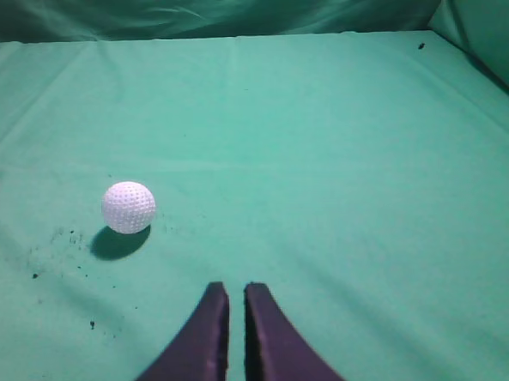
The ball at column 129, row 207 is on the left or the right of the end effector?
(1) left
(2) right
1
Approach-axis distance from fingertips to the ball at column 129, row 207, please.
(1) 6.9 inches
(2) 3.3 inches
1
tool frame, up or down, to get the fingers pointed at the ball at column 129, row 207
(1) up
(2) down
2
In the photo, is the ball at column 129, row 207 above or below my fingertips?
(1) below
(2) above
2
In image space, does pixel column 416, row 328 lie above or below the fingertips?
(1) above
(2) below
2
